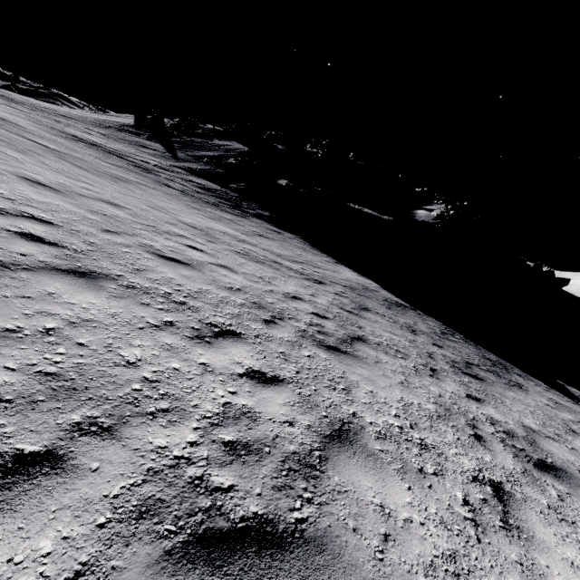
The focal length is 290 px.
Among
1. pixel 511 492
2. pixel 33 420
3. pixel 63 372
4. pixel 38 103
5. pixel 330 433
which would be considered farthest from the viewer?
pixel 38 103

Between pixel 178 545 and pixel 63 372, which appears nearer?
pixel 178 545

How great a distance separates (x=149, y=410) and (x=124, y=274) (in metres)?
3.07

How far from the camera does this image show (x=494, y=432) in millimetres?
5445

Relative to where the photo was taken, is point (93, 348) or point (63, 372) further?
point (93, 348)

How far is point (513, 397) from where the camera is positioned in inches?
344

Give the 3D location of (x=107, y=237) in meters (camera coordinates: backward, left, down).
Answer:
(-6.00, 3.78, -1.08)

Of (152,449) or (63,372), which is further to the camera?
(63,372)

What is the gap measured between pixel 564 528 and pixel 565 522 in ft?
0.75

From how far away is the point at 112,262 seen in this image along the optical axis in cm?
501

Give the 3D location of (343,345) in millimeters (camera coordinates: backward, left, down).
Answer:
(-6312, -1174, 1213)

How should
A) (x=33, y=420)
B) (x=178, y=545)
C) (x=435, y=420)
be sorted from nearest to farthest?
(x=178, y=545) < (x=33, y=420) < (x=435, y=420)

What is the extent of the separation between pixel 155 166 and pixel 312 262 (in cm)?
1659

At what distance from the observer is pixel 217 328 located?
4.44 meters

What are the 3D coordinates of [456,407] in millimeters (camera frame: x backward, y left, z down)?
(-5820, -3338, 2355)

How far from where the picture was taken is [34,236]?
14.8ft

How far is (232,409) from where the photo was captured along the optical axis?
292 centimetres

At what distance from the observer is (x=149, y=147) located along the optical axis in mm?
30141

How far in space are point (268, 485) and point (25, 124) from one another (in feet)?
78.3

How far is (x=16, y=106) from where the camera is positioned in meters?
23.9

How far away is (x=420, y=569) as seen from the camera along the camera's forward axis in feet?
7.18

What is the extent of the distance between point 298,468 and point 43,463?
72.9 inches

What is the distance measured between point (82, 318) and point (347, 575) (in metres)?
3.34
